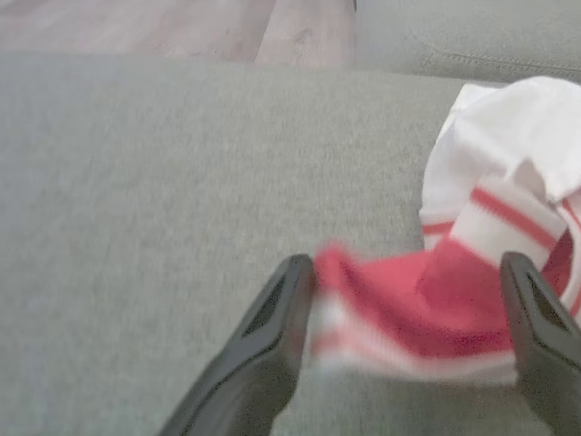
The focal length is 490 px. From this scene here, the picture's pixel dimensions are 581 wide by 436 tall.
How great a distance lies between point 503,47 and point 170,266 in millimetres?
473

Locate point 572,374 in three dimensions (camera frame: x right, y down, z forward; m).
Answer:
(0.042, 0.024, 0.065)

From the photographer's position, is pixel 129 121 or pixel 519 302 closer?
pixel 519 302

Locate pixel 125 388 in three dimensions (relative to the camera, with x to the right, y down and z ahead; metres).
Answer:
(-0.045, 0.047, 0.145)

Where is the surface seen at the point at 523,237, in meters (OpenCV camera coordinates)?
(0.057, 0.005, 0.111)

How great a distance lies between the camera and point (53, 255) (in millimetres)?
189

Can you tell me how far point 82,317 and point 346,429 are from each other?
3.53 inches

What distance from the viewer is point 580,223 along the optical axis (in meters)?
0.132

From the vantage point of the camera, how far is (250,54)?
4.418 ft

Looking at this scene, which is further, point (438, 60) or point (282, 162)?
point (438, 60)

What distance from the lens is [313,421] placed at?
13.3 centimetres

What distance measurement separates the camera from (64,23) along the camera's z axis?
1.471 metres

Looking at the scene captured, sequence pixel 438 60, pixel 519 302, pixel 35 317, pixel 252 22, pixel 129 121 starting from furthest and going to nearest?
pixel 252 22, pixel 438 60, pixel 129 121, pixel 35 317, pixel 519 302

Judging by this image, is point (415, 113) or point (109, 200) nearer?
point (109, 200)

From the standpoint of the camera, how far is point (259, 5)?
170.4 centimetres

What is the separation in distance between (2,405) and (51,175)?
0.111 meters

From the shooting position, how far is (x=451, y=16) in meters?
0.555

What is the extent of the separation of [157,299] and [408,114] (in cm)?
17.6

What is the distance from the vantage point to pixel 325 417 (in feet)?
0.437

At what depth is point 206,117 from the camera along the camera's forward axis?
272mm

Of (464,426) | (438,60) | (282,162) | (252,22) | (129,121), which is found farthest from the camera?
(252,22)

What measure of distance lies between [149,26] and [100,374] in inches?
58.65

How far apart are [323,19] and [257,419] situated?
171.2cm
